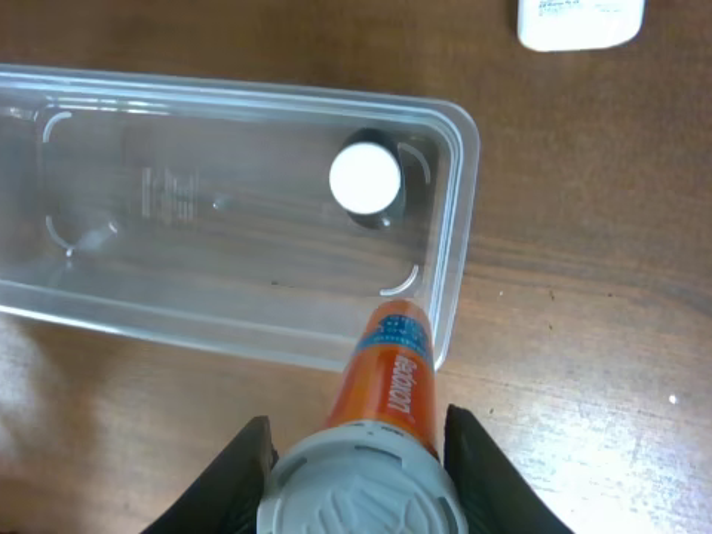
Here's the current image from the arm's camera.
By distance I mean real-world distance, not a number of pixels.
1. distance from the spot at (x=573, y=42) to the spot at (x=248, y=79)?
It comes to 0.198 metres.
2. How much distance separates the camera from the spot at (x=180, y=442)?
The spot at (x=180, y=442) sits about 0.387 metres away.
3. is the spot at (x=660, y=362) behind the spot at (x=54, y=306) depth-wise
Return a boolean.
True
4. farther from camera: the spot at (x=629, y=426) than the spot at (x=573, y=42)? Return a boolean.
True
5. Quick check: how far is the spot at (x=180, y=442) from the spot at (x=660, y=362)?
About 0.358 metres, straight-line.
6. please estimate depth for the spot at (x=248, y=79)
Approximately 0.318 metres.
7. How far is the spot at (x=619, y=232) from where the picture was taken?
0.305 metres, roughly.
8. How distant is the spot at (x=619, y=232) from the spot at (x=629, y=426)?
Looks like 0.133 metres.
